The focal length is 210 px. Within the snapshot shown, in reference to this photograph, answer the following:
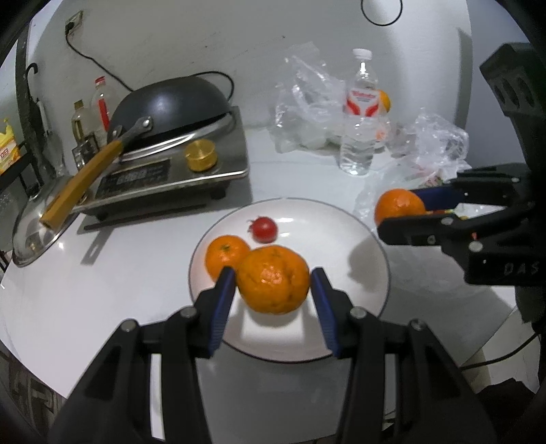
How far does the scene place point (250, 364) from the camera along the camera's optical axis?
0.133 metres

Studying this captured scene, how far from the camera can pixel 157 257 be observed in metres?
0.219

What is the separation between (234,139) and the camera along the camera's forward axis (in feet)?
0.928

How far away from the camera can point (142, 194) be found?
223 millimetres

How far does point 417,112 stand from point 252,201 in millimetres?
790

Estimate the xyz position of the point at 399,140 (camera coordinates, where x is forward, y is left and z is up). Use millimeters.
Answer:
(384, -288, 179)

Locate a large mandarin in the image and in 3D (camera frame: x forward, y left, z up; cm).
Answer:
(273, 278), at (10.4, -0.1, -3.0)

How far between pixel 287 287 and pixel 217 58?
2.076 feet

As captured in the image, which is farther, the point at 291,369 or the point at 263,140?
the point at 263,140

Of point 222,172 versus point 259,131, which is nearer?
point 222,172

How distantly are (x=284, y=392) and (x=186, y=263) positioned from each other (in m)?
0.162

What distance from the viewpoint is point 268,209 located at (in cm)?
23.7

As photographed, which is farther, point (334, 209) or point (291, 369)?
point (334, 209)

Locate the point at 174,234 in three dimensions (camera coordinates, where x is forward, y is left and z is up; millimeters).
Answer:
(249, 125, -18)

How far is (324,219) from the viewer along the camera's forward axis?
0.745 ft

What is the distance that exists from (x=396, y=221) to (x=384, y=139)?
0.399m

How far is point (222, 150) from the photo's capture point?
25.8cm

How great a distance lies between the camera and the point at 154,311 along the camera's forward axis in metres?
0.166
